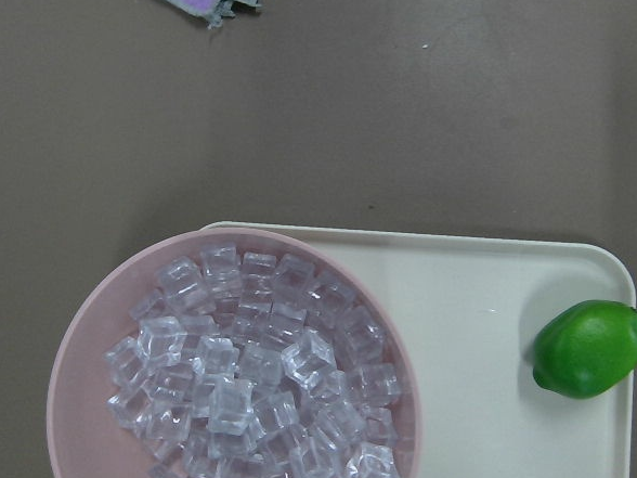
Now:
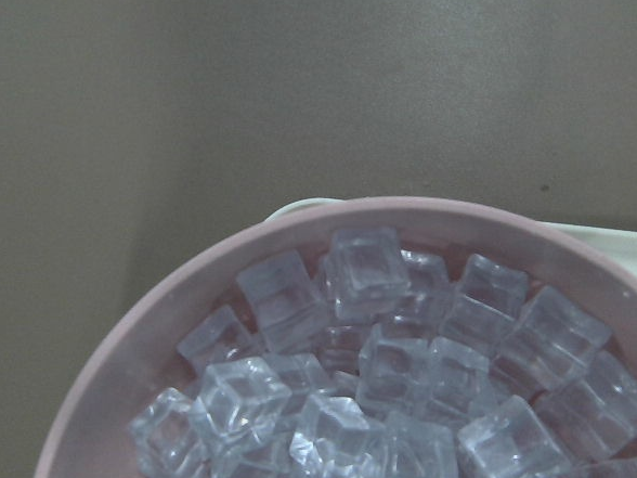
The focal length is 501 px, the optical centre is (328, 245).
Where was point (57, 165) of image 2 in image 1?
out of view
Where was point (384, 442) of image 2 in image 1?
moved
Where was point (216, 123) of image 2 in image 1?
out of view
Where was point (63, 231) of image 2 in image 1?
out of view
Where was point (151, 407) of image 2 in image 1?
moved
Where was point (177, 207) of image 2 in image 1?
out of view
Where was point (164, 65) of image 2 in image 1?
out of view
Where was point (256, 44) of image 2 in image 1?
out of view
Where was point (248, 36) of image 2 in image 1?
out of view
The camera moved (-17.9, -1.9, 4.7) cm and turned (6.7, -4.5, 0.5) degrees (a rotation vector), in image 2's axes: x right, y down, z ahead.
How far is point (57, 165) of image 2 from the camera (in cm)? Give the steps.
Same point in image 1: out of view, so can't triangulate
Depth ≈ 40.6 cm
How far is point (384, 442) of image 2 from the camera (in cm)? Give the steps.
Same point in image 1: it moved, so can't triangulate
Depth ≈ 16.9 cm
